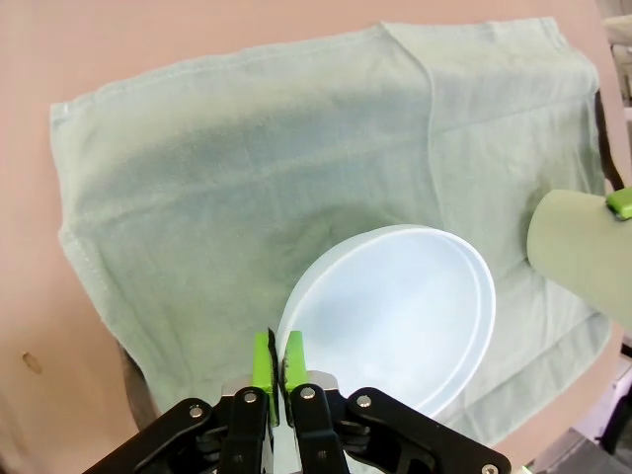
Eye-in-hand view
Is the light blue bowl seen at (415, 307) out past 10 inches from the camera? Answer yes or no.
No.
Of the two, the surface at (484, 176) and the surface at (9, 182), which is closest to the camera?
The surface at (9, 182) is nearer.
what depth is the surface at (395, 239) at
Maybe 6.2 inches.
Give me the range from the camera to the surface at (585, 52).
The depth is 9.4 inches.
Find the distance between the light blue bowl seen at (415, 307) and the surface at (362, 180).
Around 2.9 inches, point to point.
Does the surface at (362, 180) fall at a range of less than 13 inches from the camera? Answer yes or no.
Yes.
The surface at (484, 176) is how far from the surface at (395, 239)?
About 4.1 inches, straight-line.
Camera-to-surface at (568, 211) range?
That's 7.6 inches.
